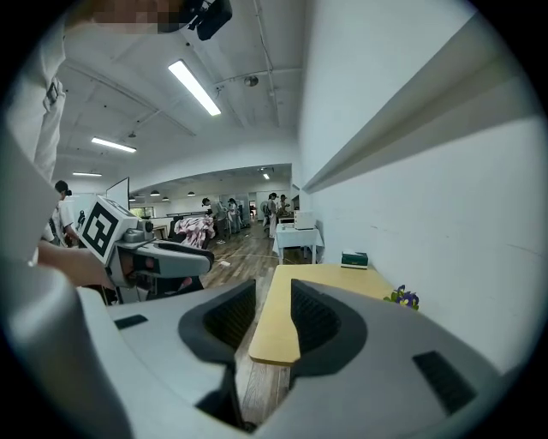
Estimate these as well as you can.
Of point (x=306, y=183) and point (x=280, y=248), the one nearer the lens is point (x=280, y=248).
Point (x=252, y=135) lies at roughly 289 centimetres from the camera.
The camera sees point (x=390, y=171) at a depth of 49 centimetres.
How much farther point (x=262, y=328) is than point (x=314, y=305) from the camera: 29 centimetres.
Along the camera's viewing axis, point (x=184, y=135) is 297 centimetres out.
